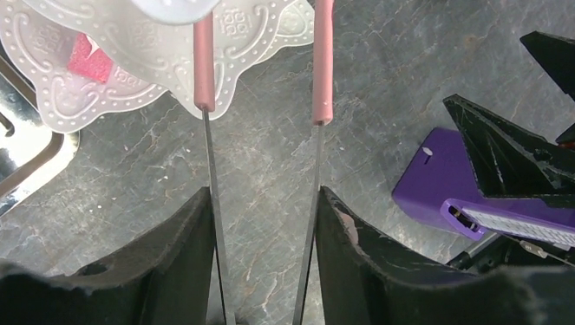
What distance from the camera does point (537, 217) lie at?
0.335 metres

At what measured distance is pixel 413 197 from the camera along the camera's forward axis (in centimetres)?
42.8

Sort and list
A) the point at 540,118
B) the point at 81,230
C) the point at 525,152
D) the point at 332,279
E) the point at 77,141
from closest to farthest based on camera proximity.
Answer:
1. the point at 332,279
2. the point at 525,152
3. the point at 77,141
4. the point at 81,230
5. the point at 540,118

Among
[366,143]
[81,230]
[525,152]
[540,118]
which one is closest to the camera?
[525,152]

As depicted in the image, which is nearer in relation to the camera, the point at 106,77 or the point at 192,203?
the point at 192,203

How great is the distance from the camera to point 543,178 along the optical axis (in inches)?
9.58

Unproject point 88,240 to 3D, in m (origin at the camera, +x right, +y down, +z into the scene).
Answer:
(-0.173, 0.068, 0.320)

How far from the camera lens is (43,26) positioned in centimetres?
26.6

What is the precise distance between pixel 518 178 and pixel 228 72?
0.208 meters

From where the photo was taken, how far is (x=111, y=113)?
1.003 ft

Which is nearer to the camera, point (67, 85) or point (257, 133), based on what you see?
point (67, 85)

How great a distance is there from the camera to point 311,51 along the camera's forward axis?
0.371 metres

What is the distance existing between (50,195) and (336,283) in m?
0.289

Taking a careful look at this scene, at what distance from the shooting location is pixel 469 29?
1.481 ft

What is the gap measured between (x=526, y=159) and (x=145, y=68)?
0.239 meters

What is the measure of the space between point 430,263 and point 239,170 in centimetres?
29.5

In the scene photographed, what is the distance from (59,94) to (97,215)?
0.108 meters

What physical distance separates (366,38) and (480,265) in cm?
35.8

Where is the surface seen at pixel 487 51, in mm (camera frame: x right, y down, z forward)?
(249, -139, 471)

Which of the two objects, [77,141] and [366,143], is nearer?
[77,141]

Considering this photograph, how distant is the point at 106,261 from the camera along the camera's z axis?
79 millimetres

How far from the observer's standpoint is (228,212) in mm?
369

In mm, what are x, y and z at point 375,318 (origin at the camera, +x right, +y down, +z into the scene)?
(15, 27, 66)
